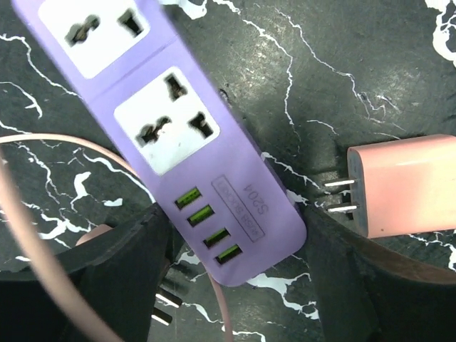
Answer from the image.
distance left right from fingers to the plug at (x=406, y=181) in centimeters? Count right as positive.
7.3
